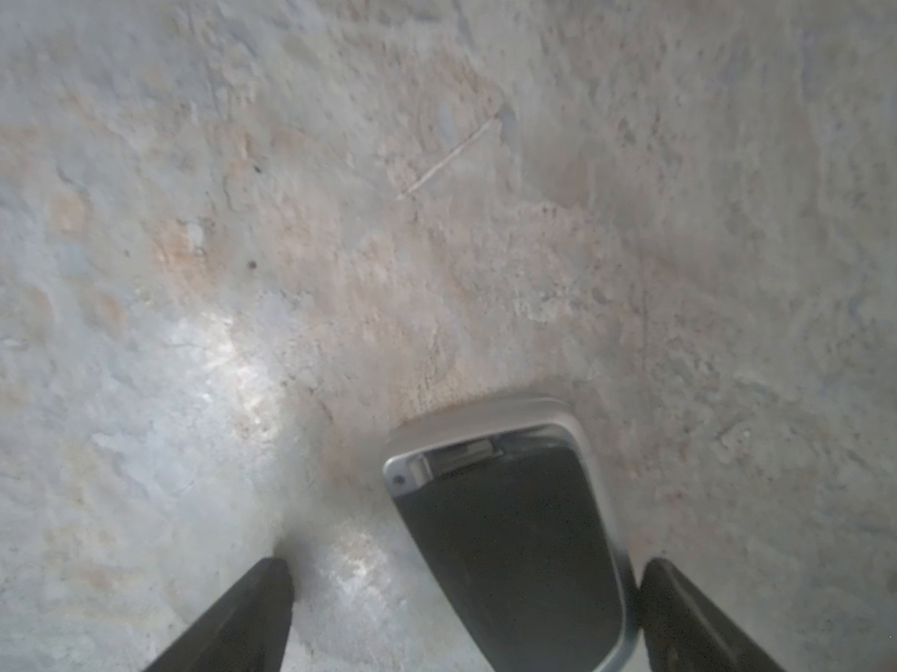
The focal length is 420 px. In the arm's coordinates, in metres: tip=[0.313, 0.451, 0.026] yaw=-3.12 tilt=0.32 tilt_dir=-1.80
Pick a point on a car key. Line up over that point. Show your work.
Car key: pixel (512, 543)
Where the gripper would land: (464, 571)
Gap right in the image ≈ 0.009 m
Gap up in the image ≈ 0.010 m
Image right, in the arm's axes = (cos(yaw), sin(yaw)) = (cos(-3.12), sin(-3.12)) = (-1.000, -0.022)
Image up, in the arm's axes = (-sin(yaw), cos(yaw)) = (0.022, -1.000)
Move = gap right * image right + gap up * image up = 0.009 * (-1.000, -0.022) + 0.010 * (0.022, -1.000) = (-0.009, -0.010) m
Goal = tip + move = (0.313, 0.451) + (-0.009, -0.010) = (0.304, 0.441) m
Distance to move = sqrt((-0.009)^2 + (-0.010)^2) = 0.013 m
Already lined up (within 0.02 m)? 0.013 < 0.02, so yes
